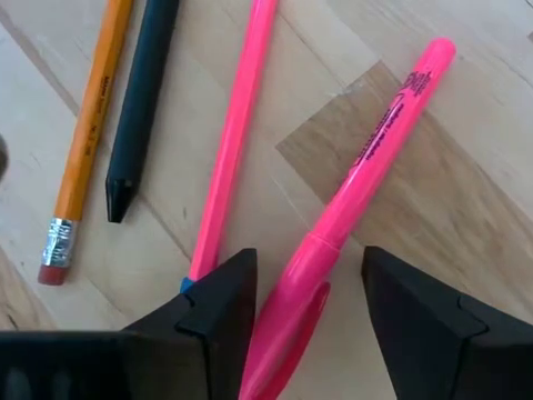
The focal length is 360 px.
Q: Give me the in-plane correction for aiming the gripper at the black pen. Measure in cm.
A: Roughly 5.1 cm left and 4.8 cm up.
Q: how much do i slide the jaws over and up or down so they're lined up on the pink highlighter
Measure in cm.
A: Shift it 1.6 cm right and 2.7 cm up.
Q: For the orange pencil at (89, 123), give the up-or-down offset from the gripper's boresight in the wrist image. Measure in cm.
A: Shift 4.1 cm up to line up.
Q: Sideways and up-down adjustment to point the claw at the pink pencil at (231, 132) in cm?
A: Move the gripper 2.5 cm left and 3.9 cm up.
Q: Compute the lateral displacement of the orange pencil at (89, 123) from the center of the fingertips. Measure in cm.
A: For the orange pencil at (89, 123): 6.7 cm left.
